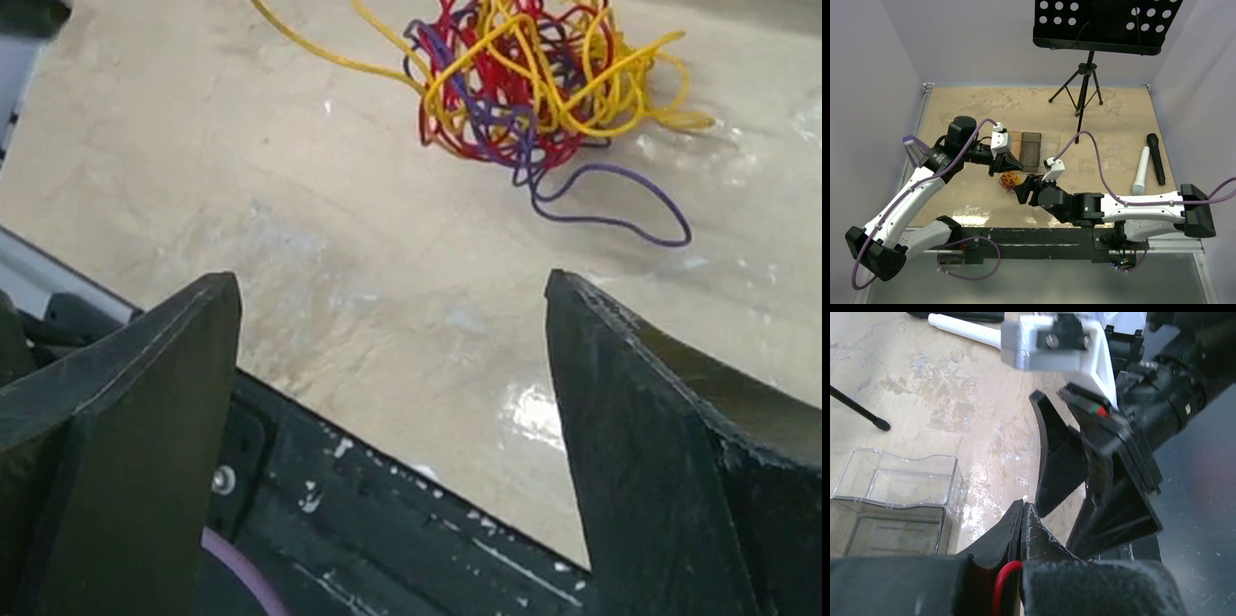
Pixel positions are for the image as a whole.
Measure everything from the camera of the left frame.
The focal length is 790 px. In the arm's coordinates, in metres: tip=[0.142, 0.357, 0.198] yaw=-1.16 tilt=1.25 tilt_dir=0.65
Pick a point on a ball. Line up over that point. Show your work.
Ball: pixel (540, 77)
Spot straight below the gripper: (677, 361)
Offset right in the image ≈ -0.015 m
Offset up in the image ≈ 0.091 m
Image right, in the arm's axes = (cos(yaw), sin(yaw)) = (cos(-1.16), sin(-1.16)) = (0.399, -0.917)
Image up, in the arm's axes = (-sin(yaw), cos(yaw)) = (0.917, 0.399)
Move = offset right × image right + offset up × image up = -0.015 × (0.399, -0.917) + 0.091 × (0.917, 0.399) = (0.077, 0.050) m
Target = tip + move = (0.142, 0.357) + (0.077, 0.050) = (0.219, 0.407) m
Distance to move = √(0.077² + 0.050²) = 0.092 m
Already lined up (within 0.02 m)? 0.092 ≥ 0.02, so no
